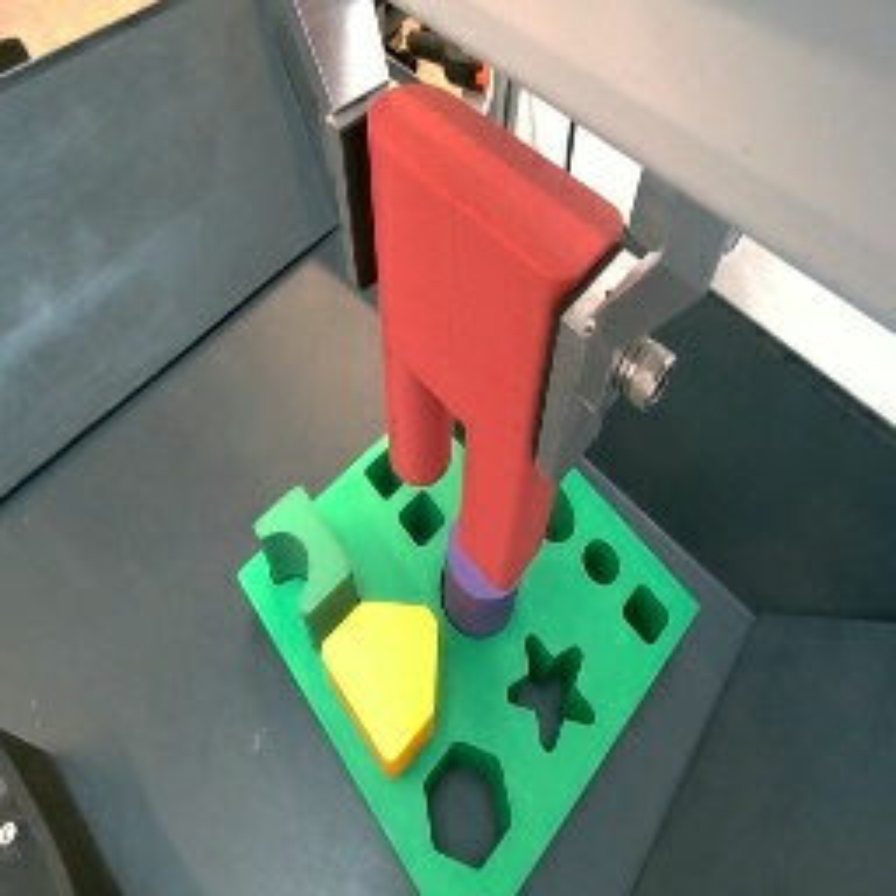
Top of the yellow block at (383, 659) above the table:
10.0 cm
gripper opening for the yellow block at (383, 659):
5.2 cm
